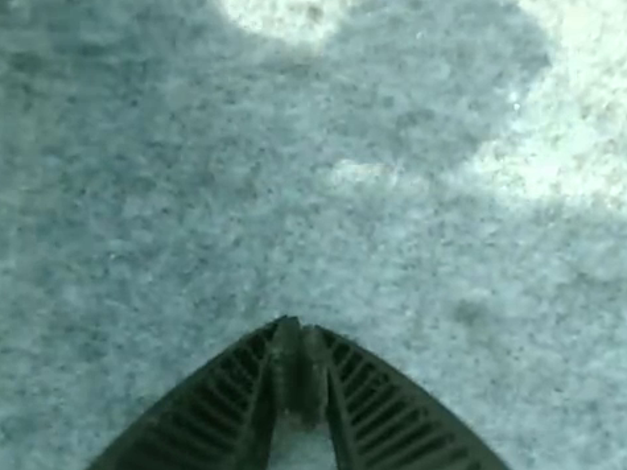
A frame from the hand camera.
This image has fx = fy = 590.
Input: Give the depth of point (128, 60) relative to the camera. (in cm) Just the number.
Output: 12.2
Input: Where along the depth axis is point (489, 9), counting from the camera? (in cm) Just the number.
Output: 12.0
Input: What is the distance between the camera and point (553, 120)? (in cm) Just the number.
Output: 12.1
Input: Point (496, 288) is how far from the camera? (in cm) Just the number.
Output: 12.4
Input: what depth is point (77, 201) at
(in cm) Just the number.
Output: 12.4
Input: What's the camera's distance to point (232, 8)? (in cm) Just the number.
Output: 12.1
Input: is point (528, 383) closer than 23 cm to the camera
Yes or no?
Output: yes
